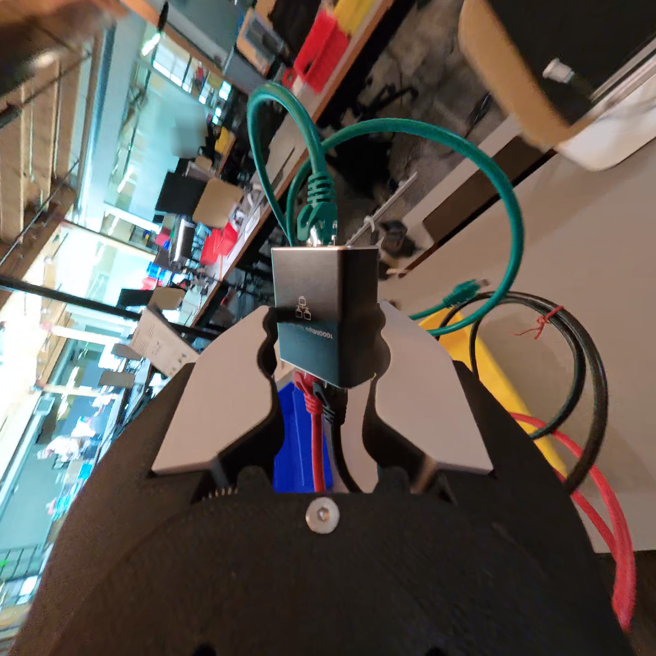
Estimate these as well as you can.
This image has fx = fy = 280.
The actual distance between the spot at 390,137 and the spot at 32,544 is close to 7.20 m.
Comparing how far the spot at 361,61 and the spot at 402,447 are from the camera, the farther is the spot at 361,61.
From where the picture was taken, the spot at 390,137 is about 2.11 m away.
